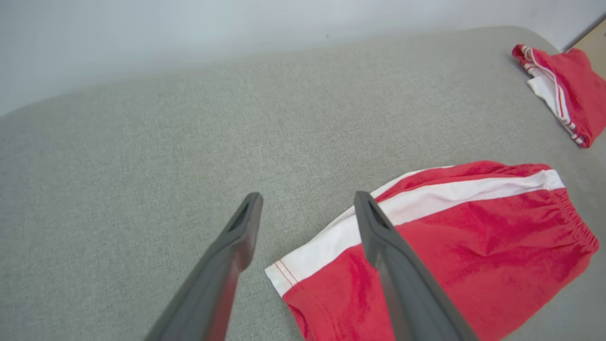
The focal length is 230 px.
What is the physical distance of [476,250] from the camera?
20.8 cm

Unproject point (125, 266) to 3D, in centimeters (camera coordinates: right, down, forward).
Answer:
(-15.3, 9.0, 19.7)

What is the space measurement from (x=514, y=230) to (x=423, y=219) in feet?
0.308

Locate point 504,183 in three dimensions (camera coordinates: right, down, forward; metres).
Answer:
(0.209, 0.021, 0.231)

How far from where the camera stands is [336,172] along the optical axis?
0.251m

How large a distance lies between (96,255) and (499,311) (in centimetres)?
35.4

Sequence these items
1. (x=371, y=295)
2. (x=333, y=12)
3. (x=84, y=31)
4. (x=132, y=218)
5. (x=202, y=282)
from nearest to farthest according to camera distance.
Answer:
(x=202, y=282)
(x=371, y=295)
(x=132, y=218)
(x=84, y=31)
(x=333, y=12)

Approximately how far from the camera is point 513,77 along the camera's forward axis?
0.387 m

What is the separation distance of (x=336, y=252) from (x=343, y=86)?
0.219 m

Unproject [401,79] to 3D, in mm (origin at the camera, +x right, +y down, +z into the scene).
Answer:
(149, -124, 340)

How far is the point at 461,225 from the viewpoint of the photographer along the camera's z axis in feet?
0.714

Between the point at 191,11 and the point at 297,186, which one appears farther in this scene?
the point at 191,11

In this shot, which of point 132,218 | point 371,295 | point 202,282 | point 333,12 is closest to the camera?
point 202,282

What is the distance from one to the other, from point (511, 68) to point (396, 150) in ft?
1.093

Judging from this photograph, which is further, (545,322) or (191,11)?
(191,11)

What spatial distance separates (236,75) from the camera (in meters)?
0.311

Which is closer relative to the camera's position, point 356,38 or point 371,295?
point 371,295

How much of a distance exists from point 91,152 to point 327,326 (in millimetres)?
284

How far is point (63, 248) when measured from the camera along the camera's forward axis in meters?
0.198

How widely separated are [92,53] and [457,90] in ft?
1.938

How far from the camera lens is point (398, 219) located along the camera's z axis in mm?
214

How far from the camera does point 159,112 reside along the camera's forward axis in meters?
0.271

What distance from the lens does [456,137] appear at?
0.989 ft
